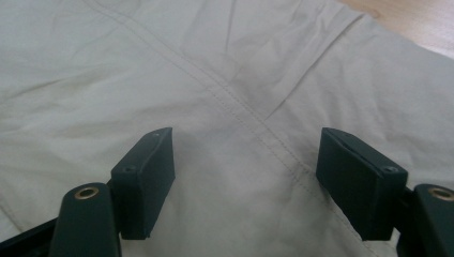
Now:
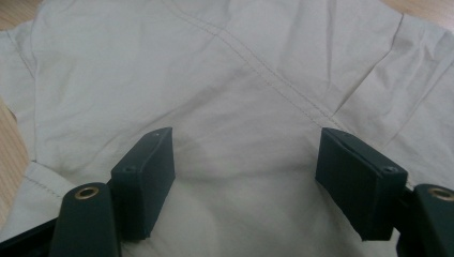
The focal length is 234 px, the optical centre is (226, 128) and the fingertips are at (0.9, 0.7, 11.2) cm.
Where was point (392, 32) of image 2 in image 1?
[294, 8]
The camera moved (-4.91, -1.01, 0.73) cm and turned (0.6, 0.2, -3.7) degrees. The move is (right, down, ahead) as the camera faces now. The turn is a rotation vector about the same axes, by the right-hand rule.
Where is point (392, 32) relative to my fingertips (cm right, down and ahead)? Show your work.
In image 1: (294, 8)
Lens distortion: small
Without the rotation = (294, 8) rotated by (-0.6, -0.2, 3.7) degrees = (300, 16)
Parallax in x = 300 - 392 = -92 px
Pixels from centre = 300 - 226 = 74 px
Depth = (focal length · move right - pixels from centre · move ahead) / parallax = (234 · (-4.91) - 74 · 0.73) / (-92) = (-1148.94 - 54.02) / (-92) = -1202.96 / (-92) = 13.1 cm
Right of the camera = (x - centre x) · depth / focal length = (392 - 226) · 13.1 / 234 = 9.3 cm
Down from the camera = (y - centre y) · depth / focal length = (32 - 128) · 13.1 / 234 = -5.4 cm
Offset = (right, down, depth) - fingertips = (9.3, -5.4, 13.1) - (0.9, 0.7, 11.2) = (8.4, -6.1, 1.9) cm
Would the fingertips close on that exact spot? no
